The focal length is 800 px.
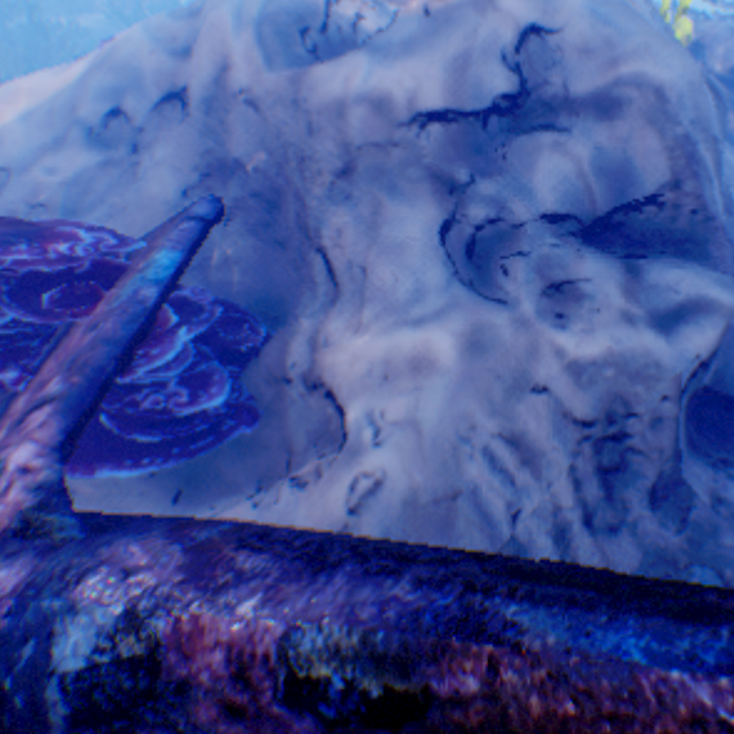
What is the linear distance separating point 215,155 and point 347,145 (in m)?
1.67

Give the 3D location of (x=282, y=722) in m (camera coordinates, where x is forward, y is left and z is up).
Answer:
(2.18, 0.17, -0.83)

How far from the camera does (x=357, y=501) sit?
15.4 ft

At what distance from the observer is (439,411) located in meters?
4.78

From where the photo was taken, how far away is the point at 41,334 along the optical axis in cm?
558

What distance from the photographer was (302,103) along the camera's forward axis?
20.8 ft

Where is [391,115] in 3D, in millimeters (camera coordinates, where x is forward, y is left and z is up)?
(5681, -180, 1838)

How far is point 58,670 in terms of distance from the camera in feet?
9.14

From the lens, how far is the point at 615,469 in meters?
4.93

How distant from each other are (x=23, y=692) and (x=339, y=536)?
1.03 meters

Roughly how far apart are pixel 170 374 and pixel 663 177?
3.54 m

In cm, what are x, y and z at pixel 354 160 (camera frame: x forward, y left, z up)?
(579, 8, 152)

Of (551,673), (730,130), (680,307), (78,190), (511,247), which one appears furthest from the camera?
(730,130)

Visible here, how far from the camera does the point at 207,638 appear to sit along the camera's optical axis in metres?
2.39

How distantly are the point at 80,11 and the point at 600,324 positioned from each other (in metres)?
24.2

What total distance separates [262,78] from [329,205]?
1.66 meters

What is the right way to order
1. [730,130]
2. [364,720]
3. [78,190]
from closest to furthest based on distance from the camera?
[364,720]
[78,190]
[730,130]

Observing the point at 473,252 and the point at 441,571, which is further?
the point at 473,252

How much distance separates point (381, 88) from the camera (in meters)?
5.78

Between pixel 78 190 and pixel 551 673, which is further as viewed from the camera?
pixel 78 190

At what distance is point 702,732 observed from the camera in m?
1.49

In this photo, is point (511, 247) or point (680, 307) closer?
point (680, 307)

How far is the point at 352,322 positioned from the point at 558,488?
173 centimetres
